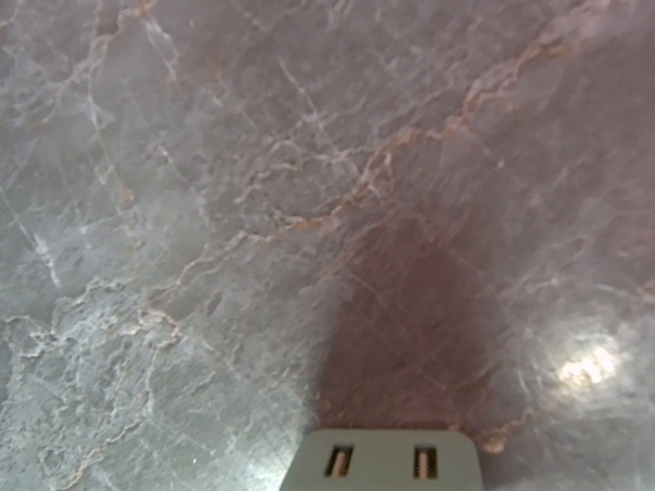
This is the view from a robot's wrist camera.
Query: How much farther from the camera is pixel <55, 369> than pixel <523, 33>?
Result: 3.5 centimeters
Query: How far is pixel <448, 74> from me, looking through this camera?
Result: 8.9 centimeters
Query: please estimate depth for pixel <611, 28>
Result: 8.1 centimeters
Query: From the camera, how far is pixel <551, 394>?
Result: 9.3 centimeters
